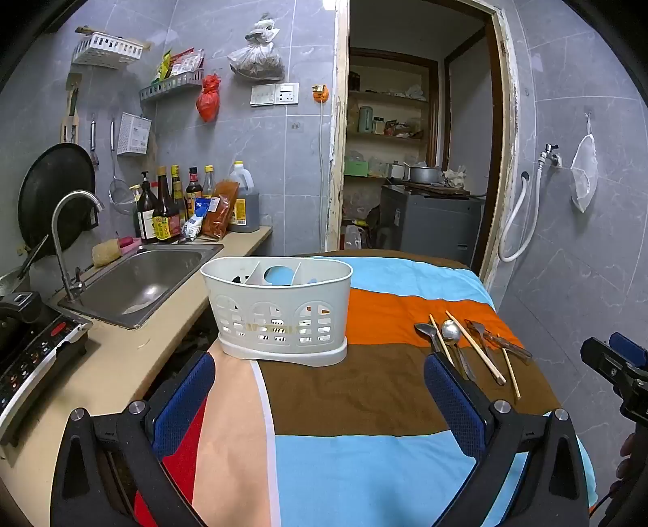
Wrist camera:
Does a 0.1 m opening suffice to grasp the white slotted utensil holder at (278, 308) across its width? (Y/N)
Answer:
N
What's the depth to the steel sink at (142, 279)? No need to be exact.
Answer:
The depth is 69 cm.
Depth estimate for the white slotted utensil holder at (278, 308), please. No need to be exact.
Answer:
Approximately 28 cm.
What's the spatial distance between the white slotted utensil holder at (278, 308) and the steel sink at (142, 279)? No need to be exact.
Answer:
About 70 cm apart.
